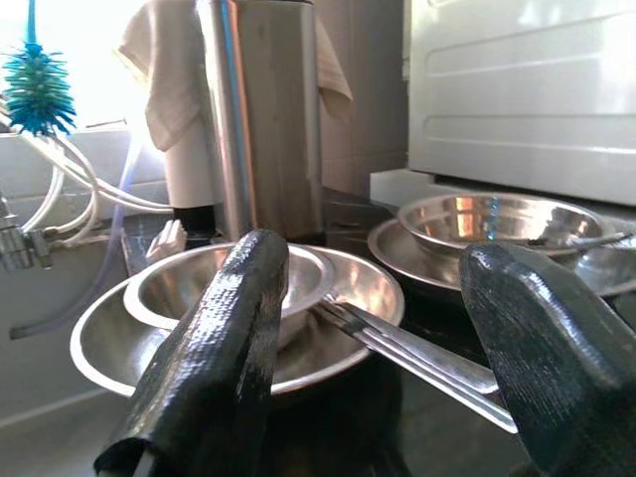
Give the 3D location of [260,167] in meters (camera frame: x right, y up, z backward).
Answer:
(-0.057, 0.068, -0.394)

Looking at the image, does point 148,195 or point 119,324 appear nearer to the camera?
point 119,324

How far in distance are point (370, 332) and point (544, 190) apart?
0.334 meters

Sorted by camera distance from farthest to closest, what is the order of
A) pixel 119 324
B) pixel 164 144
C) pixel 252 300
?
1. pixel 164 144
2. pixel 119 324
3. pixel 252 300

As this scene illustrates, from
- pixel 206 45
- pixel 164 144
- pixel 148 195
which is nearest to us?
pixel 206 45

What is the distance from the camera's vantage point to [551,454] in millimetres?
66

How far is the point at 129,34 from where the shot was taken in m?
0.420

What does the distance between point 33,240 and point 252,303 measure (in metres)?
0.411

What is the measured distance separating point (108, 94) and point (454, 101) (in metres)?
0.474

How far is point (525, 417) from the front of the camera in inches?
2.89

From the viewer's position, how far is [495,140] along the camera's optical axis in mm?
483

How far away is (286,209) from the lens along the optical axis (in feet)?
1.367

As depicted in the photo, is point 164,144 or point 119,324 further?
point 164,144

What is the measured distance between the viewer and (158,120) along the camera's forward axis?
0.437 m

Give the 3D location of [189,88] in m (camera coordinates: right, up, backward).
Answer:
(-0.145, 0.165, -0.442)

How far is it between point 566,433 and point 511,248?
0.036m

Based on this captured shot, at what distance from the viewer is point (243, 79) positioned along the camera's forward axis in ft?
1.199

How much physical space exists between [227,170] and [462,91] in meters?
0.321

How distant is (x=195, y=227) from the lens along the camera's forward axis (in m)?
0.485

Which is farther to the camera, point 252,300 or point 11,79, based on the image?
point 11,79

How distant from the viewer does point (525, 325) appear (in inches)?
2.79

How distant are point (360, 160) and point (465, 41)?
0.792ft

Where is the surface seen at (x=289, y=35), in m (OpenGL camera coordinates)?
(-0.027, 0.188, -0.368)
